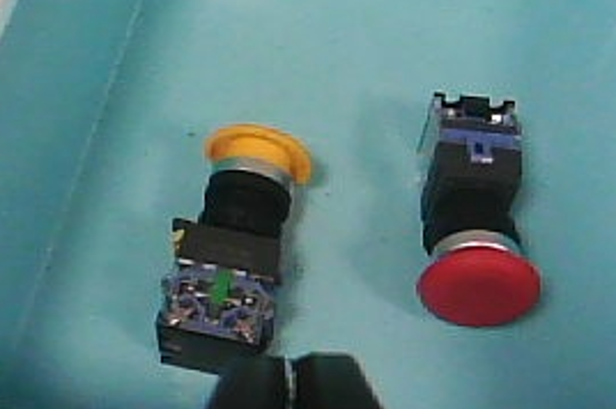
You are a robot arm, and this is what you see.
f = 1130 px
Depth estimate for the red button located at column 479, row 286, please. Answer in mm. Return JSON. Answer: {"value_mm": 356}
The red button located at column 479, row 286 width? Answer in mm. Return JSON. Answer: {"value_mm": 37}
